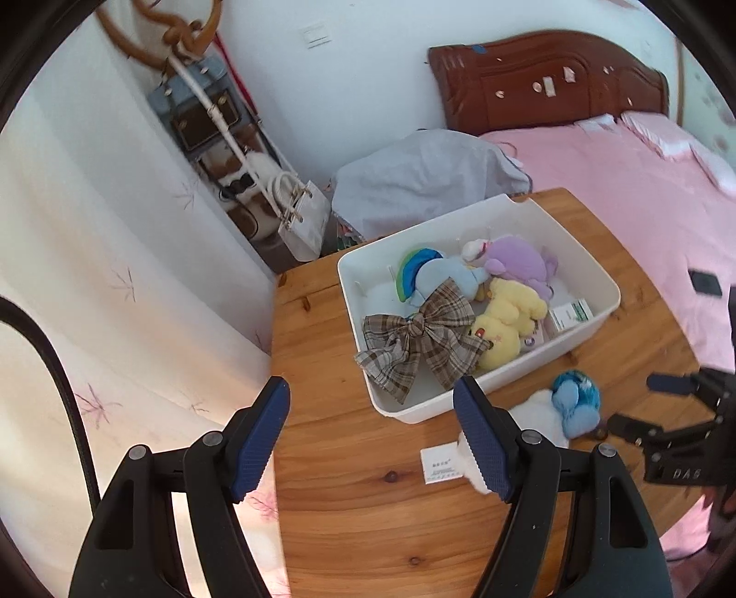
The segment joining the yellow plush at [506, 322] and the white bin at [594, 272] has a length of fourteen centimetres.
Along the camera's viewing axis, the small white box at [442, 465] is twenty-five centimetres out.
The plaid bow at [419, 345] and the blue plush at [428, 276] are nine centimetres apart.
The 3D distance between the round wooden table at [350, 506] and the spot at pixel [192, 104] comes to seventy-one centimetres.
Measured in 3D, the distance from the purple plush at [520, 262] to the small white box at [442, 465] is twenty-five centimetres.
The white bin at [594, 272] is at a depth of twenty-seven centimetres.
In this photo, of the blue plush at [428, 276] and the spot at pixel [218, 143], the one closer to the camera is the blue plush at [428, 276].
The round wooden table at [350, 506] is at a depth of twenty-seven centimetres.
